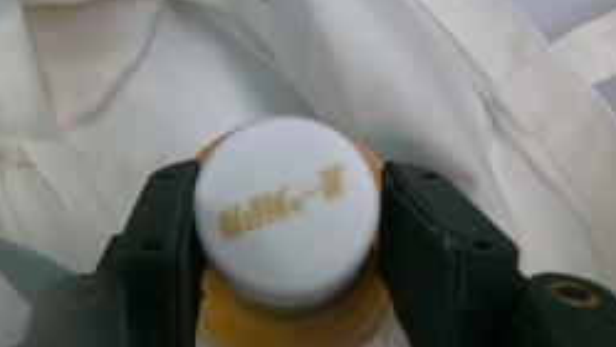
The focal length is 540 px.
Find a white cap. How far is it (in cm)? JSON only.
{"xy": [285, 194], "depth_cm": 8.9}
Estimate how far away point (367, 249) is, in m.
0.088
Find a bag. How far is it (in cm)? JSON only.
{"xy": [137, 13], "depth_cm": 25.8}
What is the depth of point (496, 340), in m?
0.074
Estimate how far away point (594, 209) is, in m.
0.186
